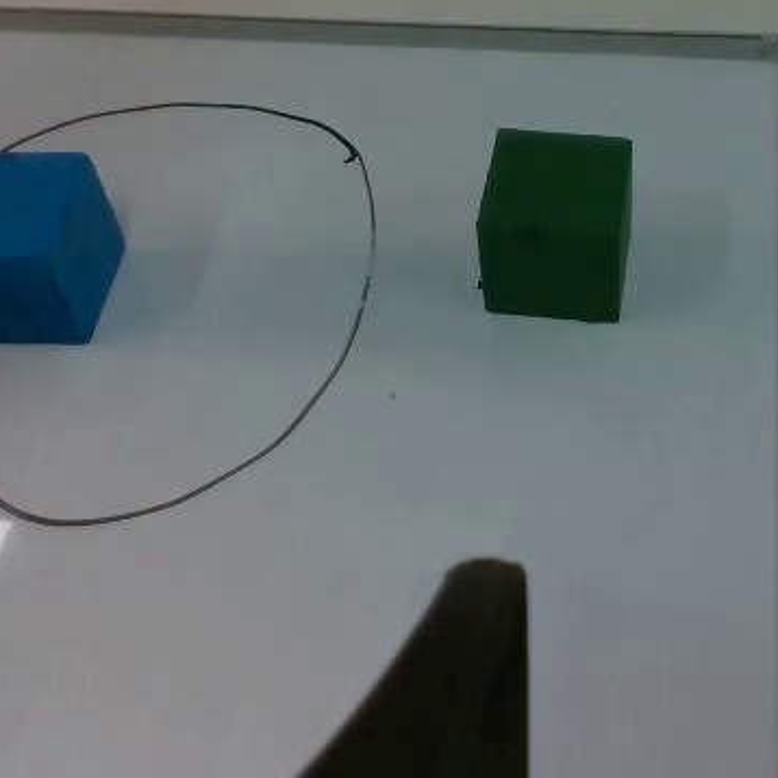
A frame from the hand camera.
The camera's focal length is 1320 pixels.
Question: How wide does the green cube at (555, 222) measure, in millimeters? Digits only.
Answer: 51

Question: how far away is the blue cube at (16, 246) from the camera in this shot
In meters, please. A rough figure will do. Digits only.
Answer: 0.45

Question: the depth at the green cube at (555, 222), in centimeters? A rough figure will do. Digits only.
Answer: 45

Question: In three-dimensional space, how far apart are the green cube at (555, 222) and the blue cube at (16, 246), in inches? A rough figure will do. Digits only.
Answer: 7

